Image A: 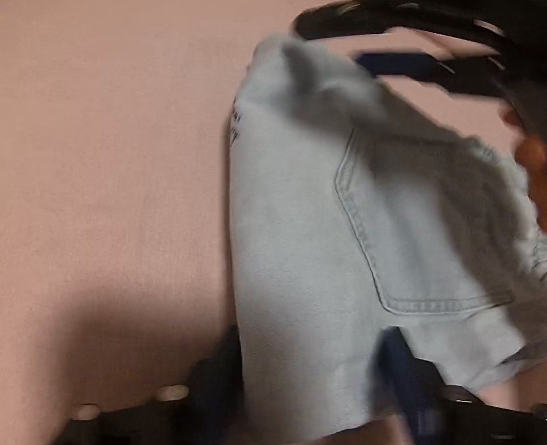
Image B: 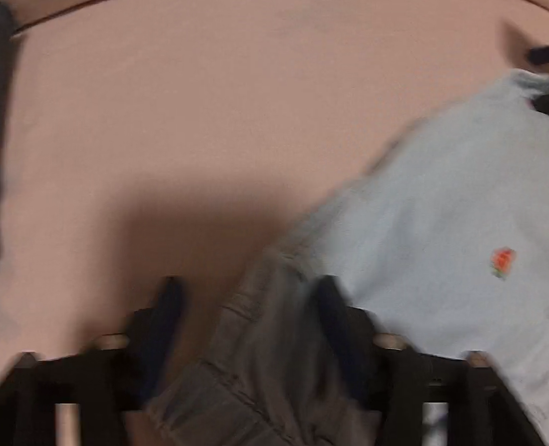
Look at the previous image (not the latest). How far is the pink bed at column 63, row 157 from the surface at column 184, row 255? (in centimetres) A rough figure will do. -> 8
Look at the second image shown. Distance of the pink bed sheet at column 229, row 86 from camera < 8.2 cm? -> no
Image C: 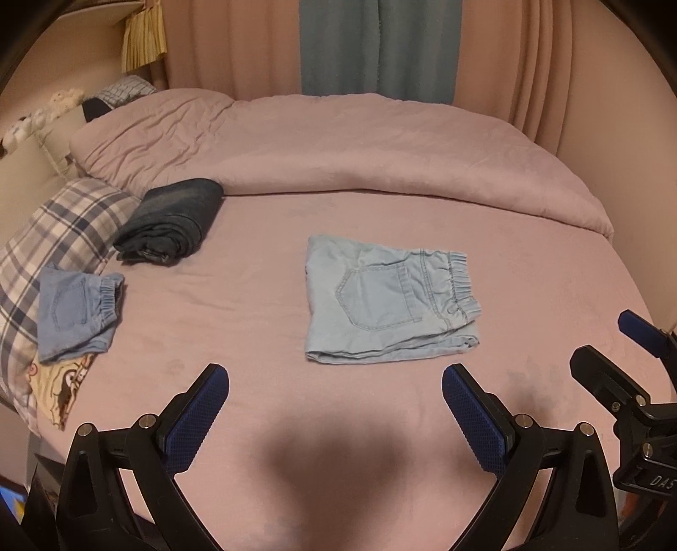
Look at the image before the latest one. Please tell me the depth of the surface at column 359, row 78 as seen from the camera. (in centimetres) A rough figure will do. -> 12
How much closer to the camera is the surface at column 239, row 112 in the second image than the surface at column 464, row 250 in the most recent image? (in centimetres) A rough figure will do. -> 33
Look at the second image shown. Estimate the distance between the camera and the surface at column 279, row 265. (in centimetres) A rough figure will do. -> 10
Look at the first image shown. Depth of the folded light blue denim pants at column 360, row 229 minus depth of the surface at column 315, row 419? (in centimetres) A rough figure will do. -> 5
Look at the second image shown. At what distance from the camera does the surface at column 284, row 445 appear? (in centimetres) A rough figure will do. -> 8
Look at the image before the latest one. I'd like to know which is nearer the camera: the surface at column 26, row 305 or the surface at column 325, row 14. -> surface at column 26, row 305
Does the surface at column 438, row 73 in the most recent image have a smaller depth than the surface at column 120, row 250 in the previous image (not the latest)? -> no
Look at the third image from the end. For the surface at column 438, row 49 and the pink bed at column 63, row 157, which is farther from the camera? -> surface at column 438, row 49
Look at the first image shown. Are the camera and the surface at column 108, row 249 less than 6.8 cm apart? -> no
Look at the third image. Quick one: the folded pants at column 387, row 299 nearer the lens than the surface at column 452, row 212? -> yes
